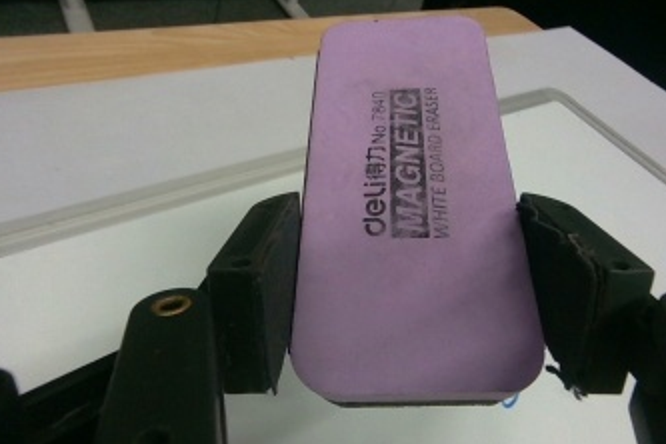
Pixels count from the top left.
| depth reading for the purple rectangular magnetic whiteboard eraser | 8.1 cm |
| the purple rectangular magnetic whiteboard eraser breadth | 4.4 cm |
